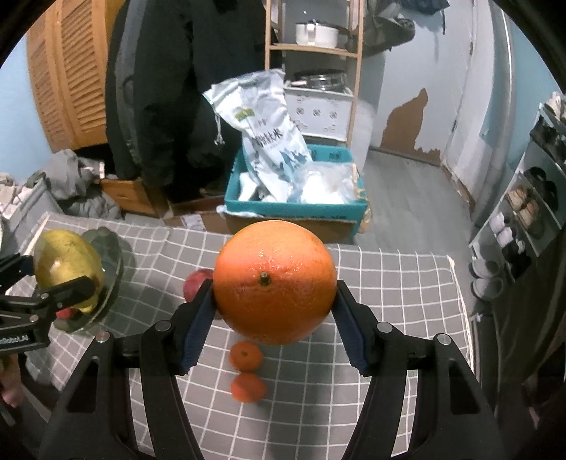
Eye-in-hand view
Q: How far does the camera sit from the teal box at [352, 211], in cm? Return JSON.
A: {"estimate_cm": 50.6}
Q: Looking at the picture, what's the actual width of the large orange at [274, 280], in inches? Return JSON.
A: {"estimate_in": 2.3}
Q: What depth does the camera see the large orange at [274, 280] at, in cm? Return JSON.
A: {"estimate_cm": 8.8}
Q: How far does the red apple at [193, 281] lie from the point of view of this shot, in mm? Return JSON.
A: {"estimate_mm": 283}
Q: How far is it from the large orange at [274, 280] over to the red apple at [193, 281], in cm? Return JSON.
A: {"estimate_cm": 23.0}
